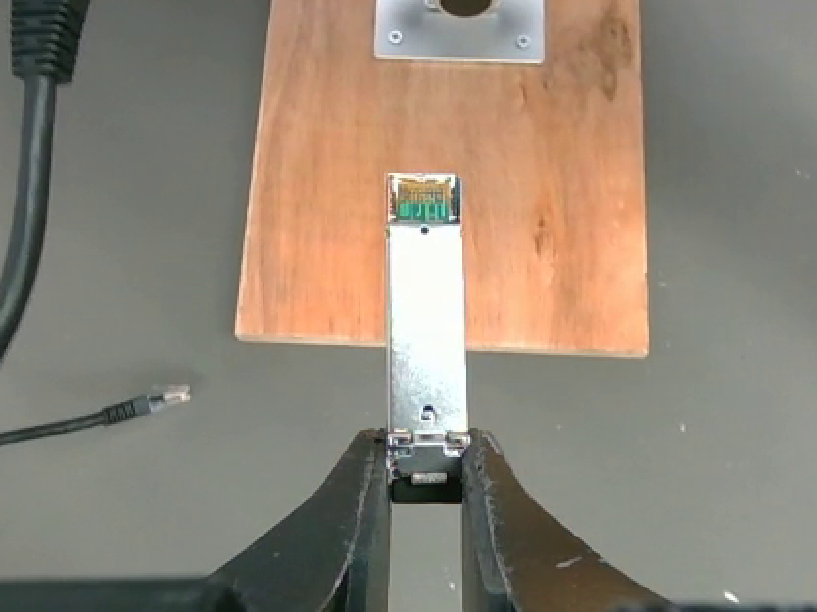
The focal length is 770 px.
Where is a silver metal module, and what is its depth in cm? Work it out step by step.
Pixel: (426, 442)
Endpoints: (427, 173), (427, 485)
Size in the image = 485 − 173 = 312 px
Physical size ≈ 5.5 cm
Depth = focal length × physical size / size in the image = 770 × 5.5 / 312 = 13.6 cm
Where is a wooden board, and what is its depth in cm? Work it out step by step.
Pixel: (539, 138)
Endpoints: (253, 167), (641, 167)
Size in the image = 641 − 253 = 388 px
Physical size ≈ 22.1 cm
Depth = focal length × physical size / size in the image = 770 × 22.1 / 388 = 43.9 cm
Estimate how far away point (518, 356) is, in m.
0.418
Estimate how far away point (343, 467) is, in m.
0.121
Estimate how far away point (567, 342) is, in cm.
41.1
